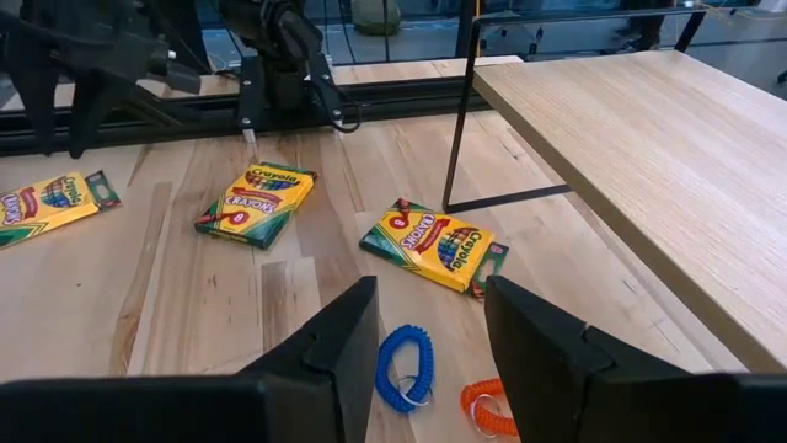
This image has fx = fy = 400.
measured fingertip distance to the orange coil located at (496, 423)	17.4 cm
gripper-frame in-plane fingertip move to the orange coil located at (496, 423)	right: 4.4 cm / down: 14.4 cm
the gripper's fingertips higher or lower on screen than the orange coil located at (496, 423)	higher
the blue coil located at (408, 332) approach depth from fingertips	14.5 cm
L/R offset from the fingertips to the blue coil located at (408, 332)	left: 0.9 cm
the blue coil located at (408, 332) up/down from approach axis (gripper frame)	down: 11.9 cm
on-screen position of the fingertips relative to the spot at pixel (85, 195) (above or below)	below
